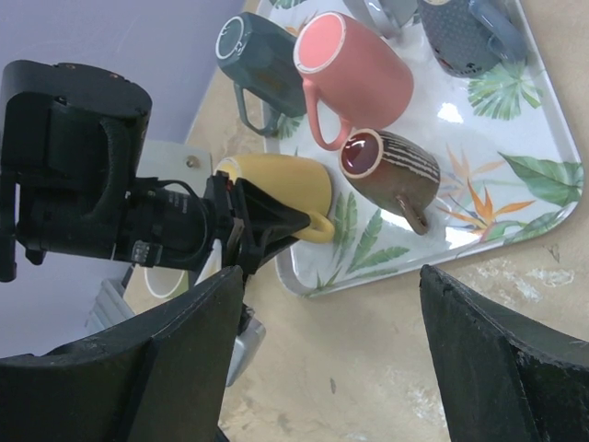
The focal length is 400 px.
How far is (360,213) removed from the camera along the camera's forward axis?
1.332 ft

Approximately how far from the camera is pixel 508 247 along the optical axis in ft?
1.01

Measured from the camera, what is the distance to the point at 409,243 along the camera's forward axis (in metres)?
0.36

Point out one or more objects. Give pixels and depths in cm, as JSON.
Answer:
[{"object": "yellow mug", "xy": [285, 182], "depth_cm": 37.2}, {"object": "dark grey mug", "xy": [261, 55], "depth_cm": 41.5}, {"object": "pink mug", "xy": [352, 68], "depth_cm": 33.9}, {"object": "tray", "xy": [550, 157], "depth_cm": 29.7}]

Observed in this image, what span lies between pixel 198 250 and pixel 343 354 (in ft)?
0.63

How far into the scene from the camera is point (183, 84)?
697mm

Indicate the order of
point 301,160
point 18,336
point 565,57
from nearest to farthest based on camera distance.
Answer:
point 565,57 → point 301,160 → point 18,336

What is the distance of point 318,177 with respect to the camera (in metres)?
0.40

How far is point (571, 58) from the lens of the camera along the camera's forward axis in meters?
0.30

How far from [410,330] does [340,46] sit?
0.25m

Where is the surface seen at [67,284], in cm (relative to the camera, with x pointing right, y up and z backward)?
(-38.3, -10.9, -71.1)

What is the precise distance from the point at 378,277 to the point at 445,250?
6.5 centimetres

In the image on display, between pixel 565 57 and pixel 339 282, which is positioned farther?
pixel 339 282

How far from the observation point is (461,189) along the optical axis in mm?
340

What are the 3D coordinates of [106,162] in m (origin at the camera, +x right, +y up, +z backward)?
(-0.107, 0.033, -0.240)

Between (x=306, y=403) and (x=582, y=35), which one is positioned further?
(x=306, y=403)

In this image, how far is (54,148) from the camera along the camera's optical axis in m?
0.23

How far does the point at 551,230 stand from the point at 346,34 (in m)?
0.23
